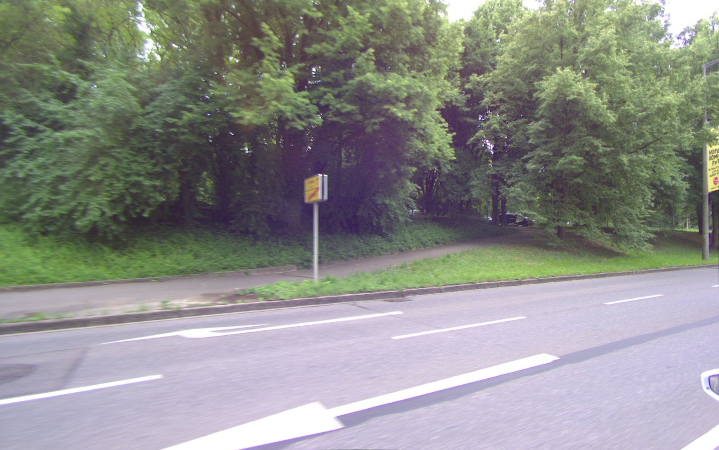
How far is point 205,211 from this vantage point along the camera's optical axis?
15.3 m

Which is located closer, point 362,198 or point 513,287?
point 513,287

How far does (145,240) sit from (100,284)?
3.78 metres

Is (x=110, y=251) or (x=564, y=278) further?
(x=564, y=278)

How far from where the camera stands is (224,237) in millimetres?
13594

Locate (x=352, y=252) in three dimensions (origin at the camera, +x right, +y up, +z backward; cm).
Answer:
(-40, -104, -1584)

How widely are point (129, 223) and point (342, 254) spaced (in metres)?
7.84

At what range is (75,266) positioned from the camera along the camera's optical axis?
9.37m

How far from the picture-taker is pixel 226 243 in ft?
42.8

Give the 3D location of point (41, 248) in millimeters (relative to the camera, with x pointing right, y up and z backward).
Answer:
(-8674, -524, -9979)

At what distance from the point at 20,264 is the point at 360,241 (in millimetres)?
11311

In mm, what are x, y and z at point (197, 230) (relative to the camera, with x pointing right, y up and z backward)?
(-6062, -108, -13559)

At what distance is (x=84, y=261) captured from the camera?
9978mm

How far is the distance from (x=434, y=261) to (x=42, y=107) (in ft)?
46.3

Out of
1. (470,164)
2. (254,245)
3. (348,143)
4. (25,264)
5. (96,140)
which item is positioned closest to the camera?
(25,264)

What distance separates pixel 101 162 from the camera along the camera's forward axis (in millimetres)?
10075

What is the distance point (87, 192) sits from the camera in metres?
10.1

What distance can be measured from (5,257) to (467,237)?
68.1ft

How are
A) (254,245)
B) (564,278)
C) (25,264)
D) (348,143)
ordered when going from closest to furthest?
(25,264), (564,278), (254,245), (348,143)

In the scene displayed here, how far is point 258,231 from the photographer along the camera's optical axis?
14295 mm

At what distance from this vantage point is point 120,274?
31.5 ft

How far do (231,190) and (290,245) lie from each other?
3129 mm

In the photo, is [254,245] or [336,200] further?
[336,200]
